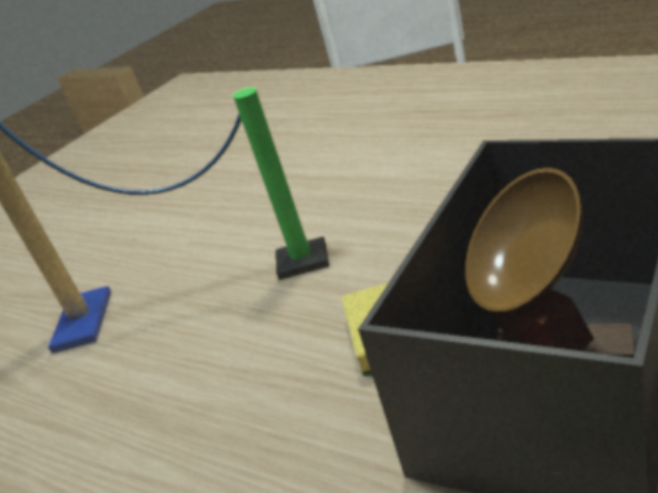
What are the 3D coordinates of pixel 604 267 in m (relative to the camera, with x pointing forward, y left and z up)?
(0.752, -0.292, -0.022)

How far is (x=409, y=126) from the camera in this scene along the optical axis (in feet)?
4.066

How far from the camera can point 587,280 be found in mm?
770

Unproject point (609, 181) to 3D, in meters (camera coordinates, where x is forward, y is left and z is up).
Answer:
(0.694, -0.273, 0.063)

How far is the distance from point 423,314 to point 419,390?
96 millimetres

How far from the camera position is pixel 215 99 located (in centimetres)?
163.1

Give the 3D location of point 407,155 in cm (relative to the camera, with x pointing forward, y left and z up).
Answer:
(114.7, -12.6, 14.5)

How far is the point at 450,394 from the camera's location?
0.530m

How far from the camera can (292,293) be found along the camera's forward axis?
2.973ft

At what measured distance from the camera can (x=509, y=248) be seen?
0.649 metres

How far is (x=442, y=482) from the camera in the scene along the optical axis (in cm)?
60.0

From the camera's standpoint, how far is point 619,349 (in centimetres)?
60.7

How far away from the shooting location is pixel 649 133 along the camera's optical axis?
3.292 ft
